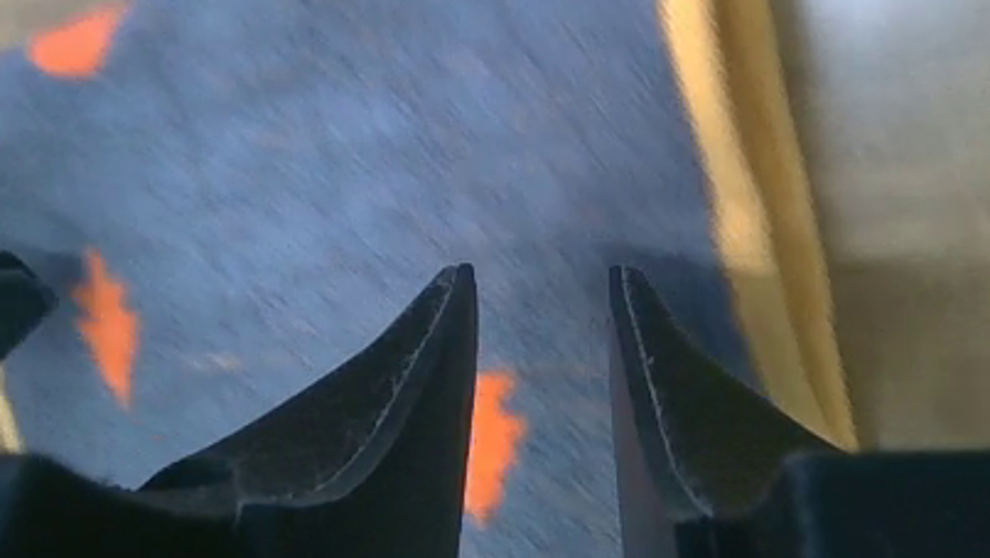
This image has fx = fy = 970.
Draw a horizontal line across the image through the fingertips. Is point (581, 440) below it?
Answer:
Yes.
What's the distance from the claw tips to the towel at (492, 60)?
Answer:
0.044 m.
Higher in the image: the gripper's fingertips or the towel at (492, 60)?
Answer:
The towel at (492, 60).
